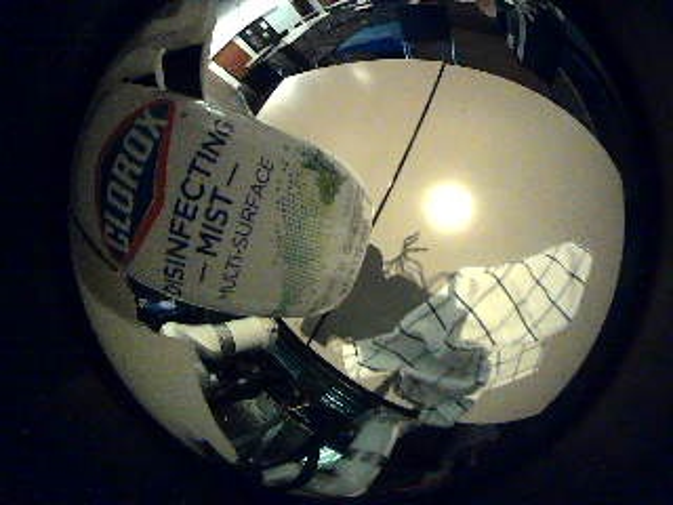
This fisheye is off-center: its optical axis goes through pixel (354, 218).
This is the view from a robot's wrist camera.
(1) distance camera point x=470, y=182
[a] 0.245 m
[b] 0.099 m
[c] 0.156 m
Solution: [a]
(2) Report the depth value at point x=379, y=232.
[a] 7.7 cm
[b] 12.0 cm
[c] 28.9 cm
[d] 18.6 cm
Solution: [c]
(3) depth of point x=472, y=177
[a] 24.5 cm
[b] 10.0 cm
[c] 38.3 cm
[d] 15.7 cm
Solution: [a]
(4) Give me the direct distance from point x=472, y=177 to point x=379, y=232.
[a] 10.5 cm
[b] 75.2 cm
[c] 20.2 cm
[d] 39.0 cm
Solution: [c]
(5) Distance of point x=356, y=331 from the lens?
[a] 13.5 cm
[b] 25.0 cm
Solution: [b]
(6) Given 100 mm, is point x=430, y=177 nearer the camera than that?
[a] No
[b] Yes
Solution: [a]
